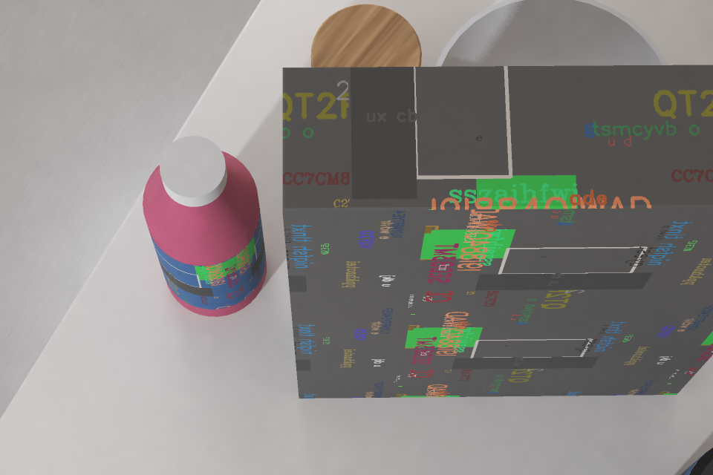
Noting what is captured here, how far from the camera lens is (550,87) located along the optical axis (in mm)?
600

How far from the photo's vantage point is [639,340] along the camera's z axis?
0.766 metres

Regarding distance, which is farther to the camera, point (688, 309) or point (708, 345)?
point (708, 345)

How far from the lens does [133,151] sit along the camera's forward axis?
1.837 meters

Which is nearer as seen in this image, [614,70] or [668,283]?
[614,70]

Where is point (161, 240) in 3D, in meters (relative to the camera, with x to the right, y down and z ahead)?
(-0.093, 0.002, 0.786)

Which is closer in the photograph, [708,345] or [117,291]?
[708,345]

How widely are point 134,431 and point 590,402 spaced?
24.2cm

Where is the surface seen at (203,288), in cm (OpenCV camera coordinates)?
(-7.8, 2.6, 83.7)

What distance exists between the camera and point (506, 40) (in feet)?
3.032

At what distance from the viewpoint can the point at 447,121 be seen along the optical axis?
59.5 centimetres

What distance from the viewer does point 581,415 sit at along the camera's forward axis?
2.870 ft

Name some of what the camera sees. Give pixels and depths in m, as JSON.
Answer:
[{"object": "bottle", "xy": [206, 227], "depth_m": 0.772}]

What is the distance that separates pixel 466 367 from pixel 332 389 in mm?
81

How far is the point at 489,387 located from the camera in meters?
0.856

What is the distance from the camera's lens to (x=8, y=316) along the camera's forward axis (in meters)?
1.775

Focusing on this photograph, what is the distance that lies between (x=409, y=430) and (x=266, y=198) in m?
0.151

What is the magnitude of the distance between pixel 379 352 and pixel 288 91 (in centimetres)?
21.5
